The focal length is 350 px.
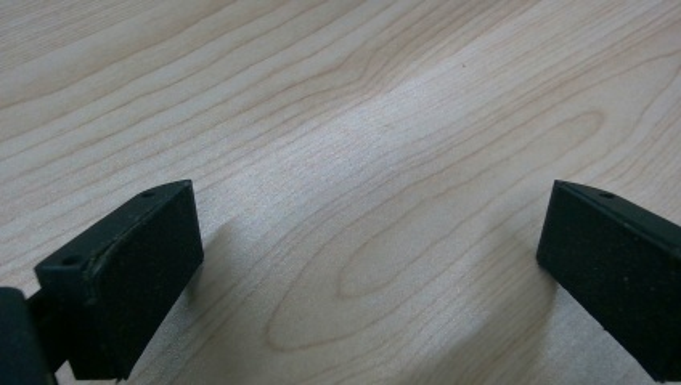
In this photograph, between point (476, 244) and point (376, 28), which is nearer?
point (476, 244)

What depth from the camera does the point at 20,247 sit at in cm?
9.7

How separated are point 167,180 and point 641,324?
0.384ft

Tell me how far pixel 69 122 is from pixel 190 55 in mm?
45

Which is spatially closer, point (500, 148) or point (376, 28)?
point (500, 148)

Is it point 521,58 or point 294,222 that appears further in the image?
point 521,58

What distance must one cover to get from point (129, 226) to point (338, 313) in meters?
0.053

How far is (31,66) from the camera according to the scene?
0.403 feet

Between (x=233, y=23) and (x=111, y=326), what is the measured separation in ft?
0.375

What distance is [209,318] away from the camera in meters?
0.090

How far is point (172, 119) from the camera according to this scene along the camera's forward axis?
4.48 inches

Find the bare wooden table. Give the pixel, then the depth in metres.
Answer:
[362,121], 0.114 metres

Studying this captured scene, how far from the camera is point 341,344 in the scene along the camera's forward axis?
8.7 centimetres

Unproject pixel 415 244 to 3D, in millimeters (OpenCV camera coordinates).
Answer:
(21, 14, 98)

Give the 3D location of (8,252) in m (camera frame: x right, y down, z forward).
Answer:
(-0.092, 0.017, 0.096)

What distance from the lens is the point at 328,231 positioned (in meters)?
0.099

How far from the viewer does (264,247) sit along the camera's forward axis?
9.7cm

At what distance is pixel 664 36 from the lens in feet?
0.427
